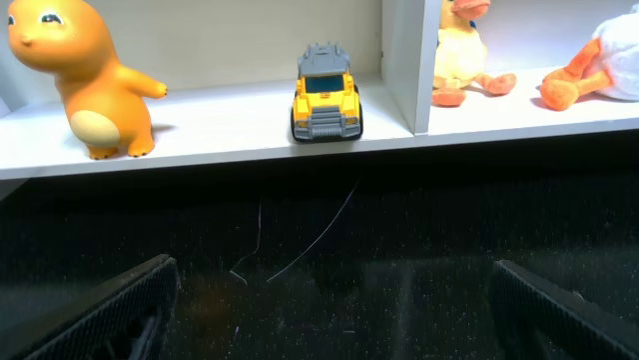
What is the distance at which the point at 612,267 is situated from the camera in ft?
0.911

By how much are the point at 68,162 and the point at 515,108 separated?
0.451 meters

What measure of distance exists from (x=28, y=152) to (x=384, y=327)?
399 mm

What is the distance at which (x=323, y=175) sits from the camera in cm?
43.6

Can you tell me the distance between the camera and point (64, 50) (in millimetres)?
252

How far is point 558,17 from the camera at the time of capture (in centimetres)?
40.6

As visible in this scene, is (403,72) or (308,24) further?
(308,24)

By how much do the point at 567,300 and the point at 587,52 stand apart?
0.341 m

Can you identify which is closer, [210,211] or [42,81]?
[210,211]

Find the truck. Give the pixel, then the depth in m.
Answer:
[326, 95], 0.291 m

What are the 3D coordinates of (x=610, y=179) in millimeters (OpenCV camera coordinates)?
(356, -2, 383)

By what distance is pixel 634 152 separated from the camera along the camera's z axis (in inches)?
16.81

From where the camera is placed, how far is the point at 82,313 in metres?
0.066

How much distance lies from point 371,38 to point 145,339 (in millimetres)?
438

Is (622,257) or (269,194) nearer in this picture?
(622,257)

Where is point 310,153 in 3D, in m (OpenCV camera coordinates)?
(-0.002, -0.026, 0.305)

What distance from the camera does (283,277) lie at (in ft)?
0.970

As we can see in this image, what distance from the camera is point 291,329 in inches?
9.93
